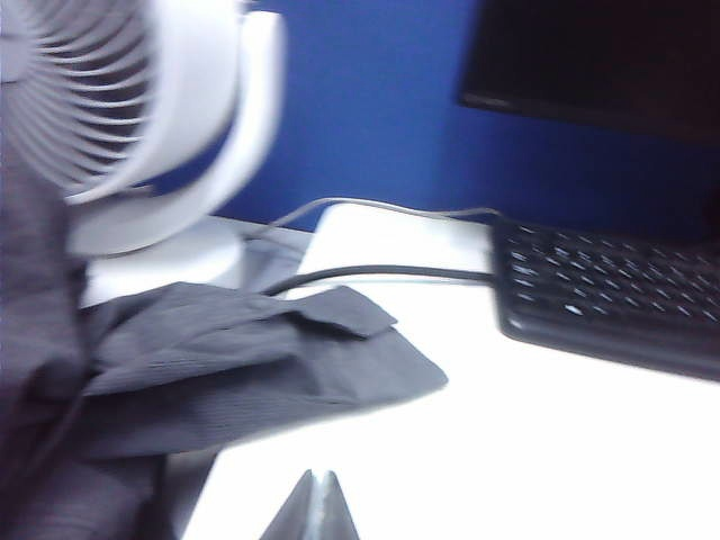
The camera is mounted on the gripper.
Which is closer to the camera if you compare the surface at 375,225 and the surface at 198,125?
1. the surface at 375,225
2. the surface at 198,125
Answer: 2
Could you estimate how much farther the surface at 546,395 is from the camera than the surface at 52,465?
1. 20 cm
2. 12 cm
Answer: 2
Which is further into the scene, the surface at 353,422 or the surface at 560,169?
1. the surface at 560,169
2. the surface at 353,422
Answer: 1
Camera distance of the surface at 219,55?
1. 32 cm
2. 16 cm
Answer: 1
